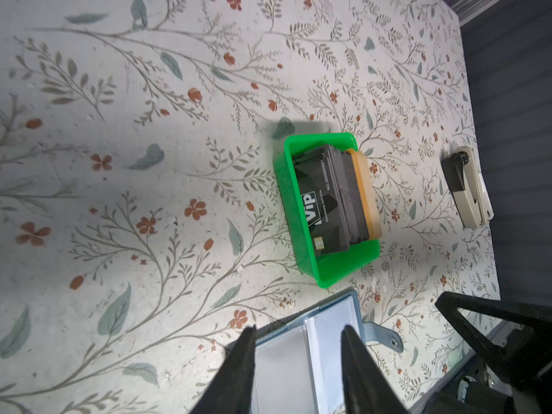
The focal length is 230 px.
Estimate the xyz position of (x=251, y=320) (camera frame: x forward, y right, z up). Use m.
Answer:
(0.212, -0.021, -0.096)

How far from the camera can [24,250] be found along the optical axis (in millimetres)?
153

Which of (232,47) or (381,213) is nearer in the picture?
(232,47)

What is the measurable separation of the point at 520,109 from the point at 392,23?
0.388 m

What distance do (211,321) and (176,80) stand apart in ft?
0.625

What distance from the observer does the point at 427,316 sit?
345 millimetres

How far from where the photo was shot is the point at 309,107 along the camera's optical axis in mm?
273

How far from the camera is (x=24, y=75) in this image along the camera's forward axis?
0.530ft

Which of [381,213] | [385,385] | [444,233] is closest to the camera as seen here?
[385,385]

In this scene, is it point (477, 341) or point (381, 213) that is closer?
point (477, 341)

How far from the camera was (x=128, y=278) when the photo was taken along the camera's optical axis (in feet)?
0.572

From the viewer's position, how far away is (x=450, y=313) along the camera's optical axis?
181mm

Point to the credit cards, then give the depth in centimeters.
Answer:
(334, 200), 21.3 centimeters

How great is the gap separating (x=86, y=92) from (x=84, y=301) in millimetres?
133

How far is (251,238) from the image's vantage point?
22.1 centimetres

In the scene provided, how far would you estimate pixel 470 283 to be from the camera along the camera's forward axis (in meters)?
0.428

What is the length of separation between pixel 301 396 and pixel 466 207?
0.433m

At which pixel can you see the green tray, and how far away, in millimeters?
(288, 200), 223 millimeters

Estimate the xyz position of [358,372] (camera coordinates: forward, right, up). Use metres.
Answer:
(0.068, 0.025, -0.047)
